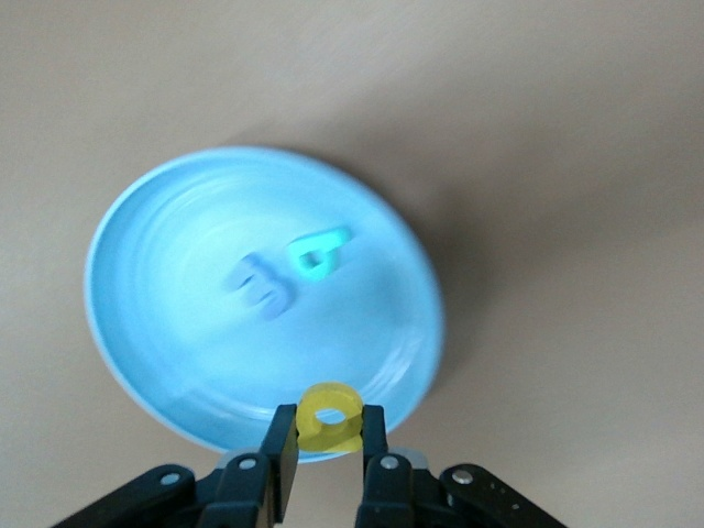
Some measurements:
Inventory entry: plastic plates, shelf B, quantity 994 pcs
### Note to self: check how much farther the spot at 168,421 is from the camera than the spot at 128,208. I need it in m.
0.048m.

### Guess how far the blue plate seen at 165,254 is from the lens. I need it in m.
0.240m.

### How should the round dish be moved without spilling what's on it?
Keep it level and move slowly

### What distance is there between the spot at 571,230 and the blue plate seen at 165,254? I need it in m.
0.222m.

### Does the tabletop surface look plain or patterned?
Plain, no clear pattern

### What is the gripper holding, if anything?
A yellow ring-shaped piece

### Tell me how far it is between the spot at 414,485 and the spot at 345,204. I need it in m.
0.137m.

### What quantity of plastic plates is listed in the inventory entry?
994 pcs

